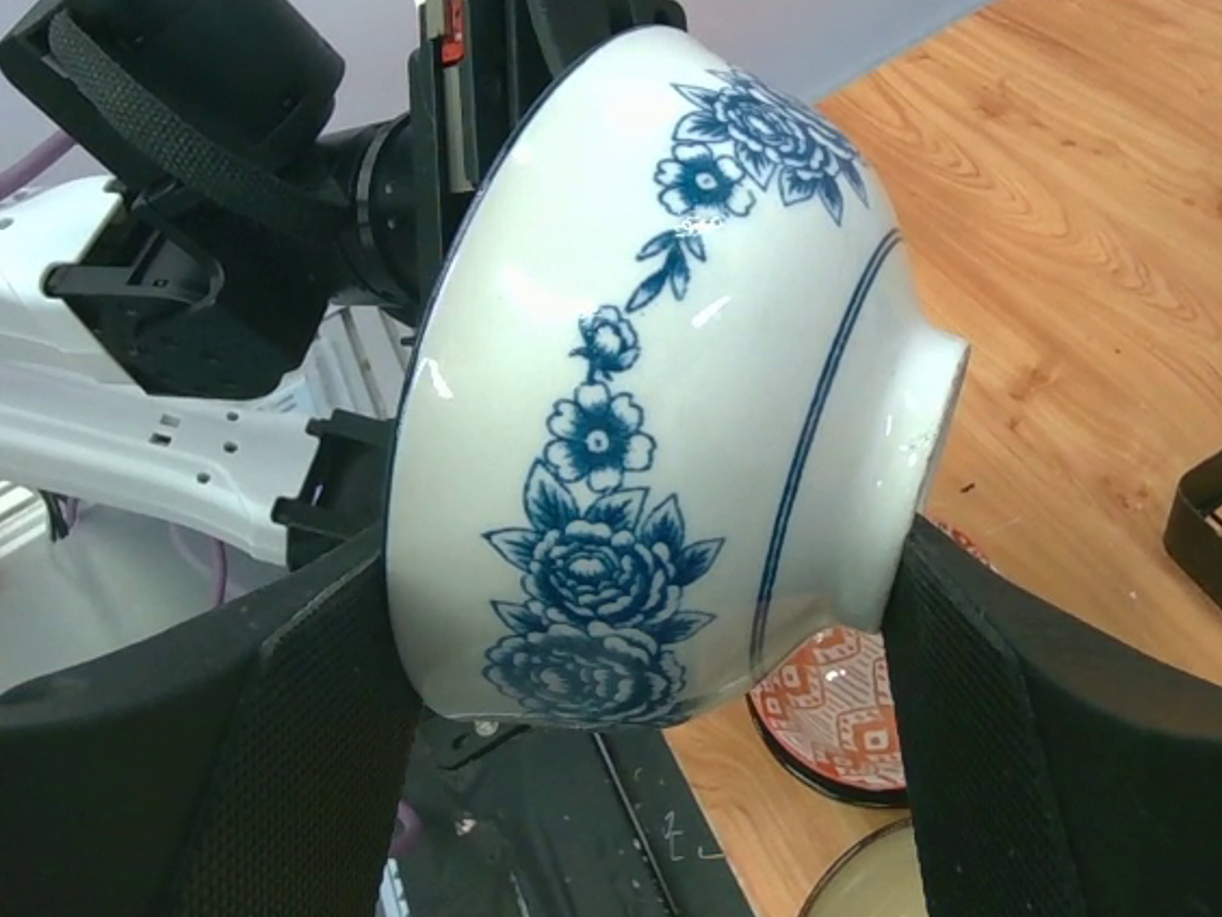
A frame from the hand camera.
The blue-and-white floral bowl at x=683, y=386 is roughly 0.068 m across.
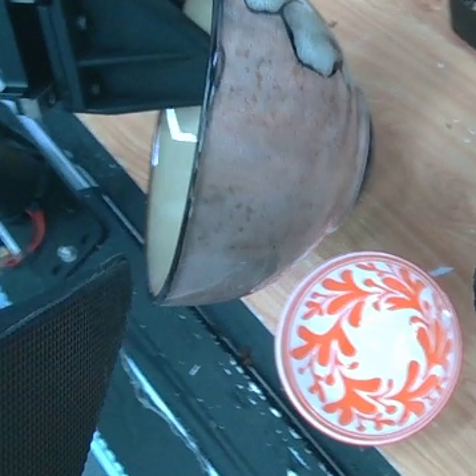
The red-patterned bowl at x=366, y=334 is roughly 0.112 m across.
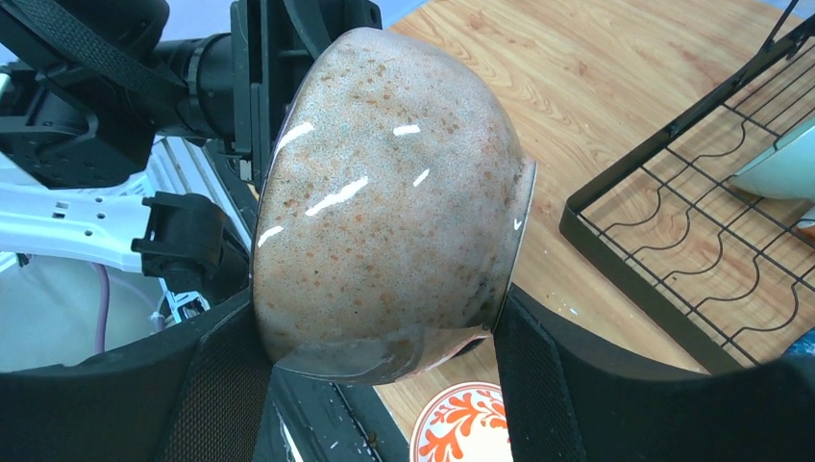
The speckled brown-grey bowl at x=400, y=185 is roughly 0.069 m across.
